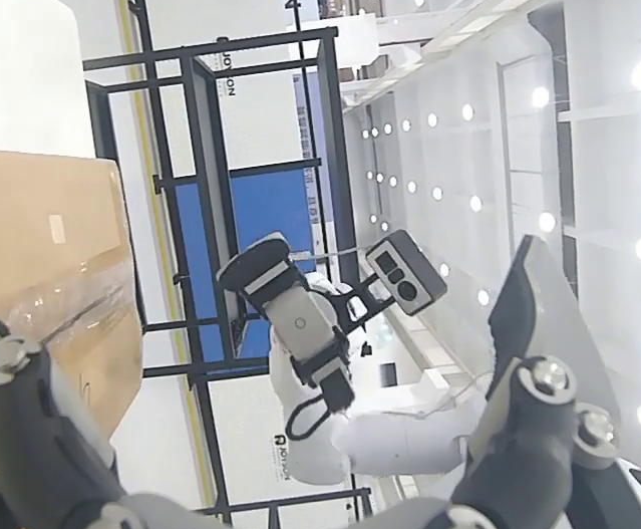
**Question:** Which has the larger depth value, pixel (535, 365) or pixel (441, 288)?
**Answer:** pixel (441, 288)

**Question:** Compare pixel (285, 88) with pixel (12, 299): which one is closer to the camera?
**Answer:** That's pixel (12, 299).

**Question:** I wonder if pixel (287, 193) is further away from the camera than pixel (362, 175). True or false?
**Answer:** False

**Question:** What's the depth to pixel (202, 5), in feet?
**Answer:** It's roughly 9.9 ft from the lens.

